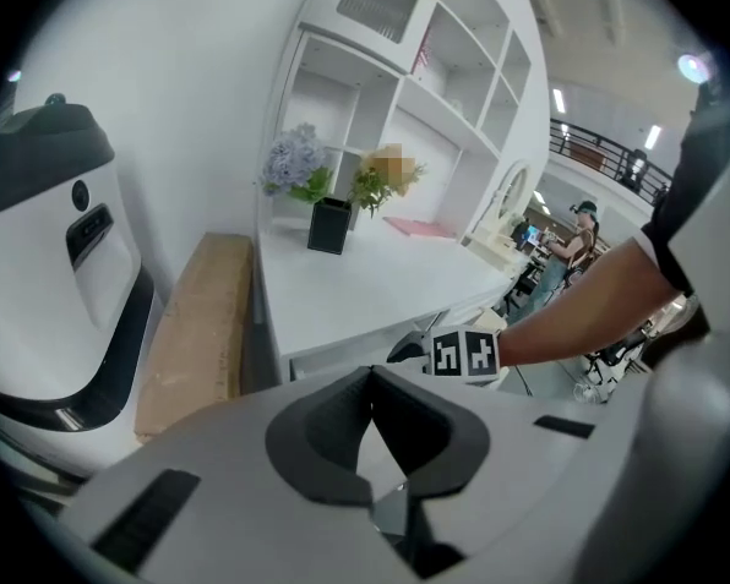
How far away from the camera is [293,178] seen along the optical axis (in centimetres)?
23.9

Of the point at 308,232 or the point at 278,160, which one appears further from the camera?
the point at 308,232

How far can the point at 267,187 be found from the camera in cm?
28.6

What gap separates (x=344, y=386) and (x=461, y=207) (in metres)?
1.135

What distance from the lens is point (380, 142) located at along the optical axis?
42.7 centimetres

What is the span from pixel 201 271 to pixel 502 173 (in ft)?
6.502

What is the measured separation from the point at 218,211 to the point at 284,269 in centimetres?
43.2

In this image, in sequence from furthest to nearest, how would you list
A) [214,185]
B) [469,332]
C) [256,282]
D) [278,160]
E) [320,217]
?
[256,282] > [214,185] > [320,217] > [278,160] > [469,332]

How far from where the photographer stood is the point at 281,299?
29.7cm

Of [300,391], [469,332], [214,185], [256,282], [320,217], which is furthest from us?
[256,282]

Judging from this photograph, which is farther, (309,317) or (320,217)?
(320,217)

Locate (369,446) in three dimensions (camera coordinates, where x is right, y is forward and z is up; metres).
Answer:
(0.007, 0.315, -0.313)

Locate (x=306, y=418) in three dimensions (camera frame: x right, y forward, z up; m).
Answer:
(-0.021, 0.059, -0.046)

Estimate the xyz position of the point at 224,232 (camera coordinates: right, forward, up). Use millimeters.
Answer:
(-503, 552, 208)

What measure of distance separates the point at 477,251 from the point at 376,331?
4.823ft

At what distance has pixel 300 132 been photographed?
0.200 meters

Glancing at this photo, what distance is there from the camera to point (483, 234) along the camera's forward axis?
140.5cm

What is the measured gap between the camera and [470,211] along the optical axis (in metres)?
0.881

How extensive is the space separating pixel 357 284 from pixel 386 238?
347 millimetres

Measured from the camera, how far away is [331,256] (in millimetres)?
449

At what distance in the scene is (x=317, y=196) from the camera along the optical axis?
32.9 centimetres

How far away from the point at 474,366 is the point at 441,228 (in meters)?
1.041

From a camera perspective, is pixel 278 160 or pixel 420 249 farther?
pixel 420 249
